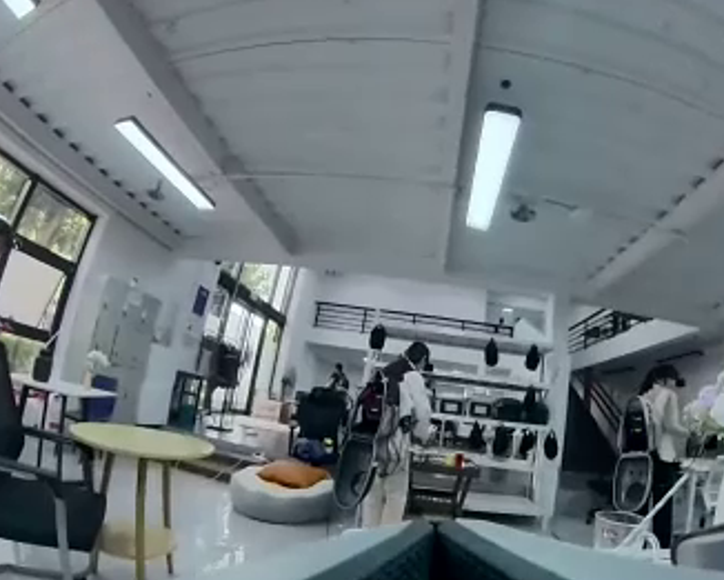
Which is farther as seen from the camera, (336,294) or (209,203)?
(336,294)

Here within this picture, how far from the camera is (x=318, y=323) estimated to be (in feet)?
17.842

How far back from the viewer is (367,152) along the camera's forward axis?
2698mm

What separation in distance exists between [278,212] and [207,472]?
3005 mm

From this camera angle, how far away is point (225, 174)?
3010mm

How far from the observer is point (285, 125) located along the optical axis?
258.9cm

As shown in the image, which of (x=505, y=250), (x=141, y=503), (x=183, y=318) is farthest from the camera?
(x=183, y=318)

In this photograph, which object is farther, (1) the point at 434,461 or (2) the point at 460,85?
(1) the point at 434,461

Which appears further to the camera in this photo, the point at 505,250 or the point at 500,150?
the point at 505,250

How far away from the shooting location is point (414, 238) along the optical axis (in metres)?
3.800

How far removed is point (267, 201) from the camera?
3.683 metres

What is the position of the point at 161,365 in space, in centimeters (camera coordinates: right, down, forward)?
(-272.8, 90.8, 425.4)

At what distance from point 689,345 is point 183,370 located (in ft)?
26.333

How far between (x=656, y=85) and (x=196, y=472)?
5106mm

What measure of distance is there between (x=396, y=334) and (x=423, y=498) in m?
1.750

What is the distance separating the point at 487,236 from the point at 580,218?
994 millimetres

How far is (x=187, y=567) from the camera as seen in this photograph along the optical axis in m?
1.501

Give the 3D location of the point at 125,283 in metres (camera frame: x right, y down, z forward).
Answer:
(-2.745, -0.166, 3.679)

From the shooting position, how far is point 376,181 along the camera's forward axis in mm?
3026

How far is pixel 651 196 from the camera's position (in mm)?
2125

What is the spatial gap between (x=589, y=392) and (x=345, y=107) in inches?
203.46

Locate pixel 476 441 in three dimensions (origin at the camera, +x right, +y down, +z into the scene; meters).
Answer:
(1.103, 1.482, 2.926)

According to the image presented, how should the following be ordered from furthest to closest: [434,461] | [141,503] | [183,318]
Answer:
[183,318] > [434,461] > [141,503]
